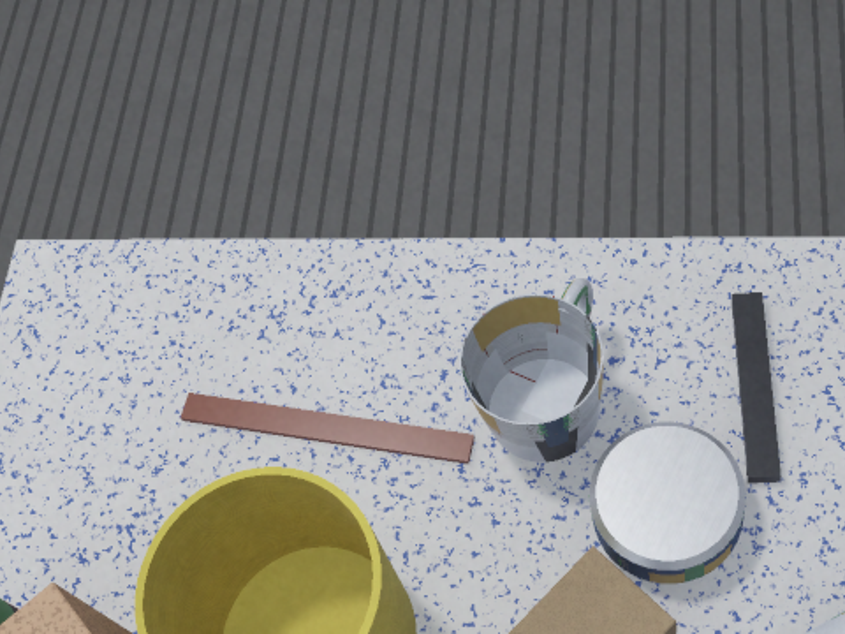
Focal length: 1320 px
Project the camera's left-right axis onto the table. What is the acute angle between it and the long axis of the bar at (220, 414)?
roughly 13 deg

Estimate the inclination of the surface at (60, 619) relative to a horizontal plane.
roughly 0 deg

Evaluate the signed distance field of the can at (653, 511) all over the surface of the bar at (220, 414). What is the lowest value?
roughly 77 mm

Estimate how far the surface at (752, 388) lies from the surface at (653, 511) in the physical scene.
roughly 104 mm

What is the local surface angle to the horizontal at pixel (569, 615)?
roughly 0 deg

